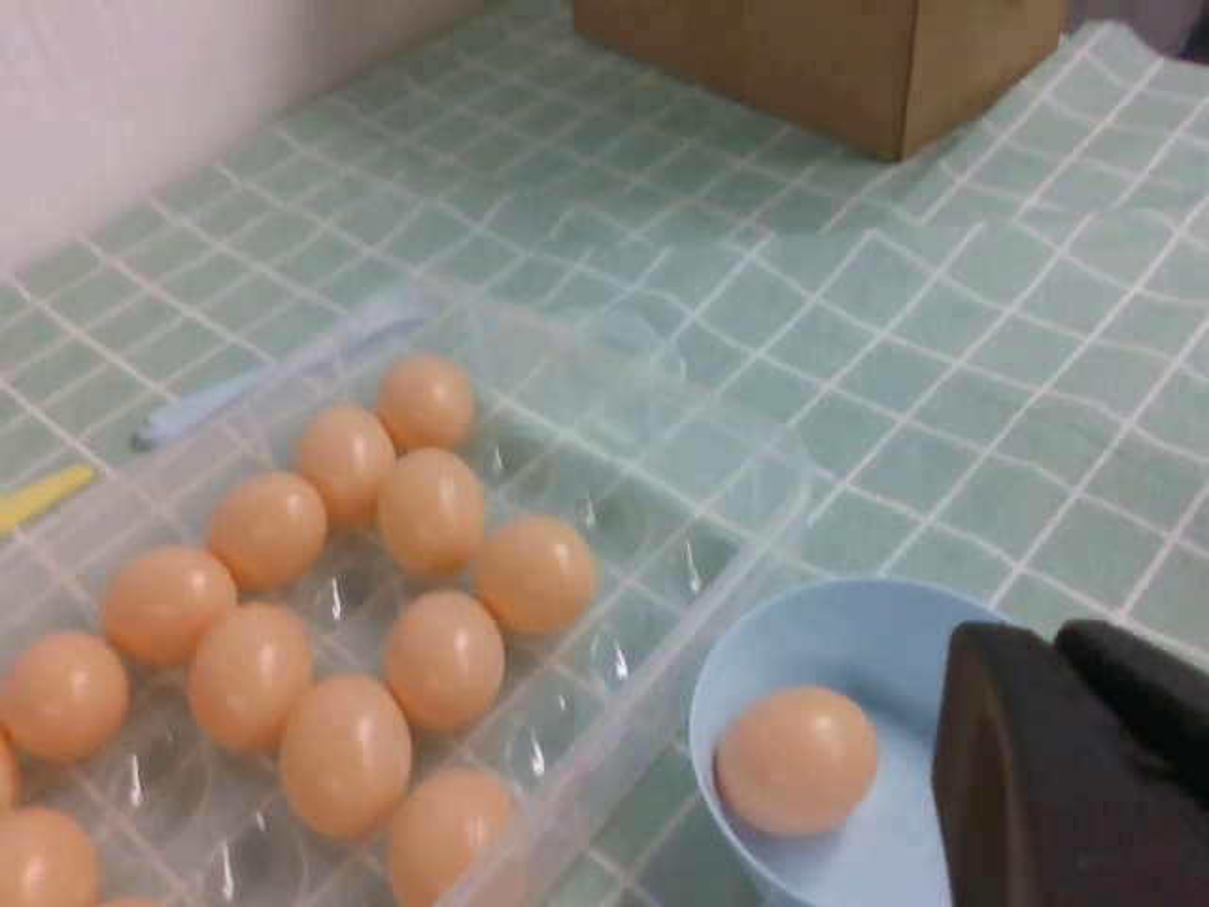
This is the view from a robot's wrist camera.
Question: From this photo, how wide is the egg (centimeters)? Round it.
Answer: 5 centimeters

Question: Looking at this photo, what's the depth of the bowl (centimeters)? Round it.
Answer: 40 centimeters

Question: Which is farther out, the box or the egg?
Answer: the box

